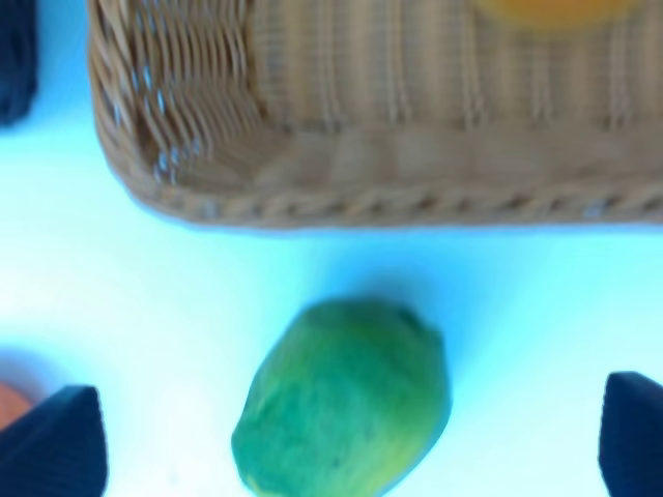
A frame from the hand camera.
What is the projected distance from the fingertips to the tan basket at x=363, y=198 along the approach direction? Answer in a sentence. The along-axis distance from the fingertips to the tan basket at x=363, y=198 works out to 2.8 inches.
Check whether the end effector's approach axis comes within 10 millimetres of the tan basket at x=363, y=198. no
